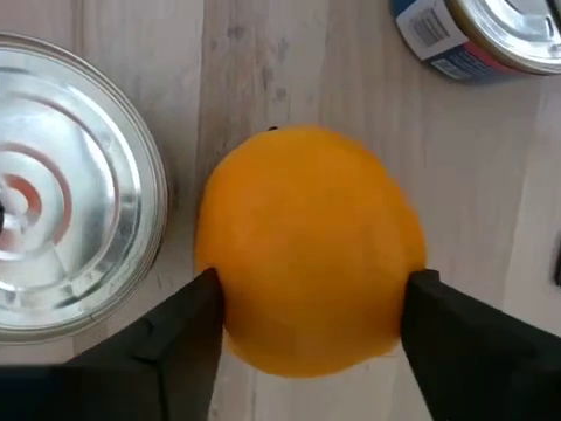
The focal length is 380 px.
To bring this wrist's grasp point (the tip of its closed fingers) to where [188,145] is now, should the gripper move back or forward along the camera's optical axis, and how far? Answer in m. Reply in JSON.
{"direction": "forward", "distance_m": 0.031}

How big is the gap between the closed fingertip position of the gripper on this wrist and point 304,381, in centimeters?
7.7

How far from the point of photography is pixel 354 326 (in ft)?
0.294

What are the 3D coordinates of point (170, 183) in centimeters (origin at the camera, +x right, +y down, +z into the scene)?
(-4.2, -1.0, 14.2)

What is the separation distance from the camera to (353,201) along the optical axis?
95 millimetres

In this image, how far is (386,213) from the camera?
3.80 inches

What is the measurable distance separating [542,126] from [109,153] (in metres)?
0.166

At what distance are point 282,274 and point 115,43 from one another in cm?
10.2

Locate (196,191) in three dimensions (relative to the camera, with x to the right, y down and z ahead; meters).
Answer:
(-0.032, -0.007, 0.144)

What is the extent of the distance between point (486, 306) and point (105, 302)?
9.7cm

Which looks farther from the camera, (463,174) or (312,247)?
(463,174)

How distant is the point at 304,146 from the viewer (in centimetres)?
10.3

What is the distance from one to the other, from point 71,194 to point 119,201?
0.012 metres

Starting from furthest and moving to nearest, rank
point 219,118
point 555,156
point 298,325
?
1. point 555,156
2. point 219,118
3. point 298,325

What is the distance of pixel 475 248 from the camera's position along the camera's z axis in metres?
0.164

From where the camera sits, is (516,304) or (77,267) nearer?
(77,267)

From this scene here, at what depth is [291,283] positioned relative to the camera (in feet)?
0.291

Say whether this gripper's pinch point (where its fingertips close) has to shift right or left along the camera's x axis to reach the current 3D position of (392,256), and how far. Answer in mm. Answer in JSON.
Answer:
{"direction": "right", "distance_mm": 20}

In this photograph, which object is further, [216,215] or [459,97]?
[459,97]

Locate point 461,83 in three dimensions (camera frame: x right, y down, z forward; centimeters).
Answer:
(7.1, -5.0, 15.0)

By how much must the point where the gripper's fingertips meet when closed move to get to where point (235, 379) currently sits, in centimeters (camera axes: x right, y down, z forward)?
(-2.7, 5.2, 5.0)

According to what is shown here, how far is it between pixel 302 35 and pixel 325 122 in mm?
32

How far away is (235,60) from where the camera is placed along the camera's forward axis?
0.451 ft

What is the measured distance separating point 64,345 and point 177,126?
9.8 cm

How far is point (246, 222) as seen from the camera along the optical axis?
3.72 inches

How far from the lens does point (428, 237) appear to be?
16.0 cm

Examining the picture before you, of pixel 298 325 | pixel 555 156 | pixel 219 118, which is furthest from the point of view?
pixel 555 156
